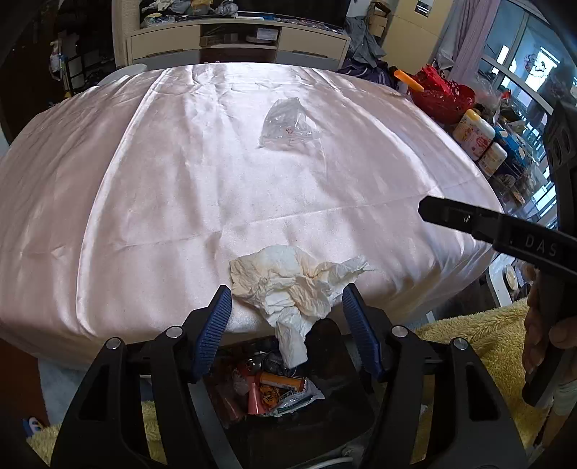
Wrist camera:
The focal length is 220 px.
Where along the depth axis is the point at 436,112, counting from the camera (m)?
0.431
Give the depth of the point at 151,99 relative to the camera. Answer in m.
0.248
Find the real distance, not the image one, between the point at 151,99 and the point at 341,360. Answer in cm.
48.6
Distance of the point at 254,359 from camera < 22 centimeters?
Nope.
